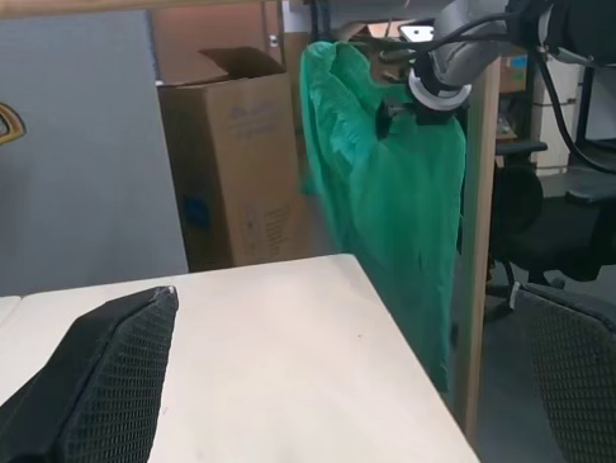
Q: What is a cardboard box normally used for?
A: It is used for storing, packing or shipping things.
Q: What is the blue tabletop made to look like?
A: The tabletop is white, not blue.
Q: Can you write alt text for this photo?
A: A robot arm holds up a piece of green fabric beside a white table in a cluttered room.
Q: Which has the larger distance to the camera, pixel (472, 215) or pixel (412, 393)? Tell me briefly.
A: Probably pixel (472, 215).
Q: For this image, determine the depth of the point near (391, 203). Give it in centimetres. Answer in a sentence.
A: It's 63.8 cm away.
